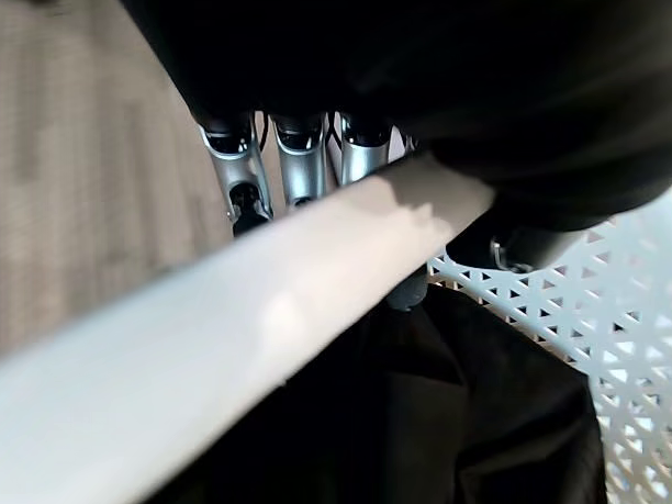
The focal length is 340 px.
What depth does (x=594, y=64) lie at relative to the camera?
0.052m

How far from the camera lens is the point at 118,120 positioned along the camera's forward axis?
0.793m

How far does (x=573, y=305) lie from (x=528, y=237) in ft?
0.366

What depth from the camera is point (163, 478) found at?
5.9 cm

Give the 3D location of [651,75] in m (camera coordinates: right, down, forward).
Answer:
(0.048, -0.027, 0.053)

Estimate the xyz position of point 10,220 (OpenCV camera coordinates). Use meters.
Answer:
(-0.521, -0.050, 0.563)

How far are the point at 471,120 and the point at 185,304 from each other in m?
0.064

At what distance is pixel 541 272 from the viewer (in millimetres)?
183

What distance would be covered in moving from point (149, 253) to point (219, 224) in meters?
0.209

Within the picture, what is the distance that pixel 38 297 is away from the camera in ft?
1.811

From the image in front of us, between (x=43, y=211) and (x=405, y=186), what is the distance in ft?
2.424

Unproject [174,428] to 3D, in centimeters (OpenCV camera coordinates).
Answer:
(-2.8, 3.1, 5.8)

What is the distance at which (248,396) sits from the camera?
0.214 ft

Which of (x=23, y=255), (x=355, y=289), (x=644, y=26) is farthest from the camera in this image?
(x=23, y=255)

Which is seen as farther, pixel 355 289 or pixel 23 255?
pixel 23 255

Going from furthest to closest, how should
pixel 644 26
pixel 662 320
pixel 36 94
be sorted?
pixel 36 94
pixel 662 320
pixel 644 26

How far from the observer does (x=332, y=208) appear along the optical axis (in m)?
0.076

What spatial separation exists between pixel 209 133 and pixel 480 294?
17.3 cm

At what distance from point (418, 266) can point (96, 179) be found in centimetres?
80.1

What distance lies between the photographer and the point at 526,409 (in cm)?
14.3

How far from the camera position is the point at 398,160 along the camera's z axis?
0.276 feet

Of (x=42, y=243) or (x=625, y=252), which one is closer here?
(x=625, y=252)
